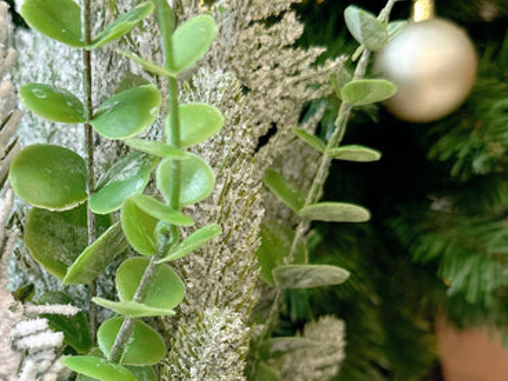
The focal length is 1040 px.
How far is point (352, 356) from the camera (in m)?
0.78
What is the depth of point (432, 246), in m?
0.68
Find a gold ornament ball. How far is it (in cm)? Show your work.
Position in the image: (428, 69)
Opposite edges: (406, 119), (450, 21)
Apparent span = √((450 − 406)² + (119 − 21)²) = 107 px
True span ≈ 6.1 cm
Distance = focal length × true span / apparent span = 1040 × 6.1 / 107 = 59.3 cm
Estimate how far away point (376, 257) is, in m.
0.77
